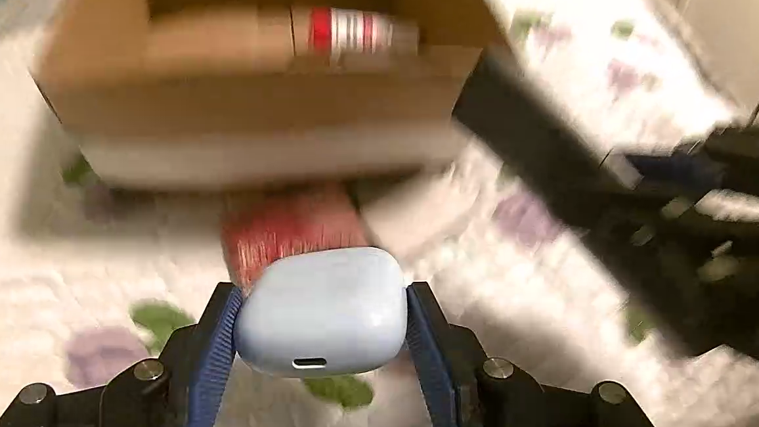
Pushing the pale blue earbud case at <327, 311> to the cardboard box at <243, 118> moves it, in depth from the camera, farther
To reach the horizontal middle of the picture, the cardboard box at <243, 118> must slide right.
Vertical direction in the photo, the pale blue earbud case at <327, 311> to the cardboard box at <243, 118>: up.
